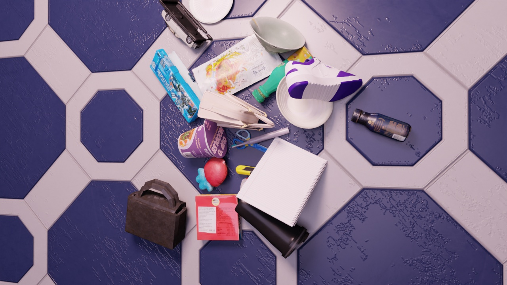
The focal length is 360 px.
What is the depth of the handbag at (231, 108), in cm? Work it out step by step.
Edge pixels: (198, 109), (274, 124)
Real span parallel to the image plane ≈ 22.7 cm
Apparent span = √((274 − 198)² + (124 − 109)²) = 77 px
Distance from the camera = focal length × real span ÷ apparent span = 360 × 22.7 ÷ 77 = 106.1 cm
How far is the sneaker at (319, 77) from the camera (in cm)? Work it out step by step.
Edge pixels: (285, 75), (362, 82)
Real span parallel to the image plane ≈ 22.1 cm
Apparent span = √((362 − 285)² + (82 − 75)²) = 77 px
Distance from the camera = focal length × real span ÷ apparent span = 360 × 22.1 ÷ 77 = 103.3 cm
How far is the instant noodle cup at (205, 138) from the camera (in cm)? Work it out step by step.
Edge pixels: (177, 140), (227, 140)
Real span parallel to the image plane ≈ 15.6 cm
Apparent span = 227 − 177 = 50 px
Distance from the camera = focal length × real span ÷ apparent span = 360 × 15.6 ÷ 50 = 112.3 cm
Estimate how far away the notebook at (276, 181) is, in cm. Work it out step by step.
Edge pixels: (299, 147), (264, 212)
Real span parallel to the image plane ≈ 21.4 cm
Apparent span = √((299 − 264)² + (212 − 147)²) = 74 px
Distance from the camera = focal length × real span ÷ apparent span = 360 × 21.4 ÷ 74 = 104.1 cm
